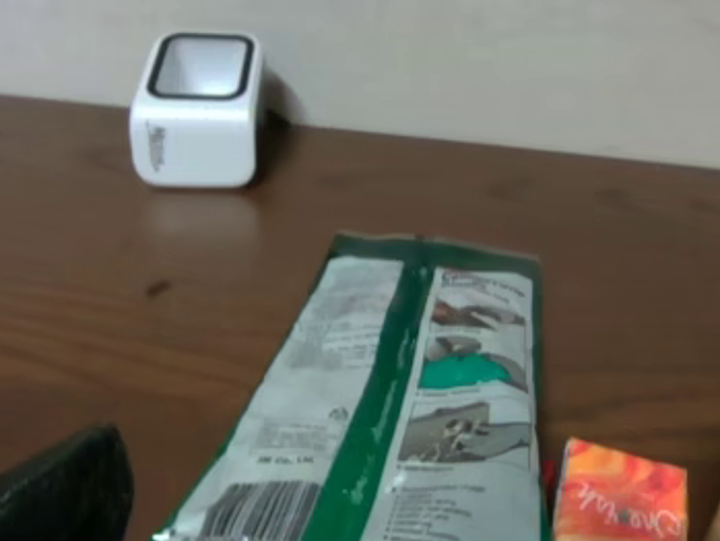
1. Along the line the hand is pointing, how far ahead of the fingertips does the package located at (364, 506) lie?
About 103 mm
2. How far in the gripper's pointing direction does the barcode lie beyond the fingertips?
About 98 mm
3. Relative to the hand, does the package located at (364, 506) fall on the left or right?
Left
4. In the gripper's frame of reference, is the barcode up or down from the jaws' axis, and how much?
Down: 114 mm
5. The gripper needs to line up with the barcode; what side-to-side move does that take?
Left: 69 mm
